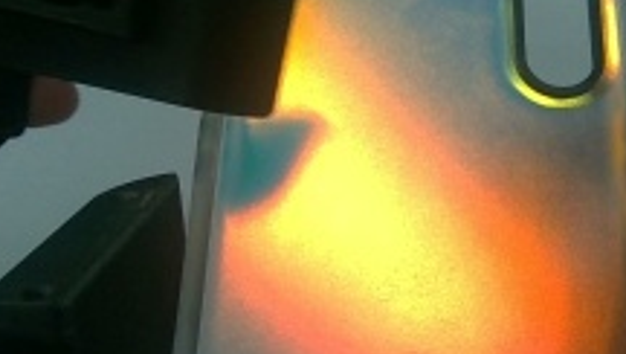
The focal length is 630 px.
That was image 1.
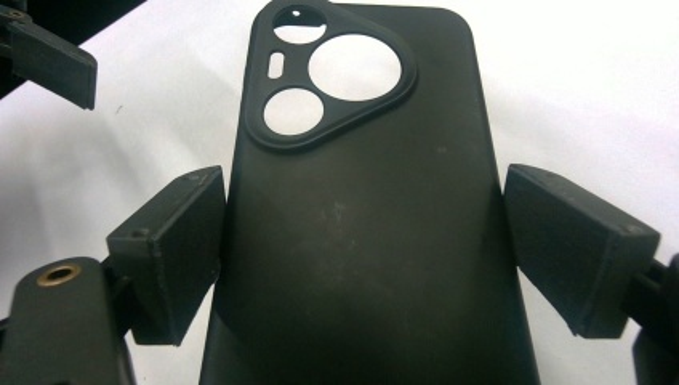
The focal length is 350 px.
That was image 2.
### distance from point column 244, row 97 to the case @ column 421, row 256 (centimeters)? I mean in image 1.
About 3.1 cm.

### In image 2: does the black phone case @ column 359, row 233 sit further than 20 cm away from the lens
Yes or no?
No.

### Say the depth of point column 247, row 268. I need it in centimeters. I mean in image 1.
About 8.3 cm.

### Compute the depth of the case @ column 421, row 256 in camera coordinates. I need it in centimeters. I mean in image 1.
About 8.1 cm.

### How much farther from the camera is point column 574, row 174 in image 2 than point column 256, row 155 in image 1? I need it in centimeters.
6.3 cm.

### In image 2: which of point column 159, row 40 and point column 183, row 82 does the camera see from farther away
Point column 159, row 40.

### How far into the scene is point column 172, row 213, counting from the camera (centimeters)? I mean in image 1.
About 8.8 cm.

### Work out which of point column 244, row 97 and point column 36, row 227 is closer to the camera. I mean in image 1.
Point column 244, row 97.

